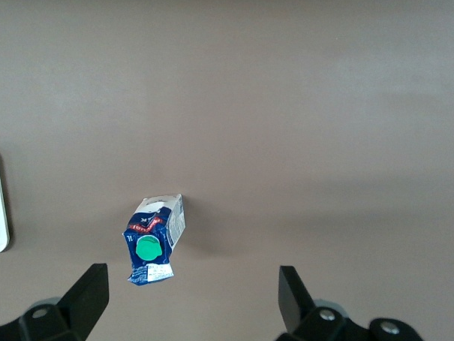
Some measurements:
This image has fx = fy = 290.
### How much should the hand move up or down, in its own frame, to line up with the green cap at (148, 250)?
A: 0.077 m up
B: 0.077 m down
B

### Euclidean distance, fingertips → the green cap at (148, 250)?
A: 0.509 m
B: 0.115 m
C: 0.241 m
C

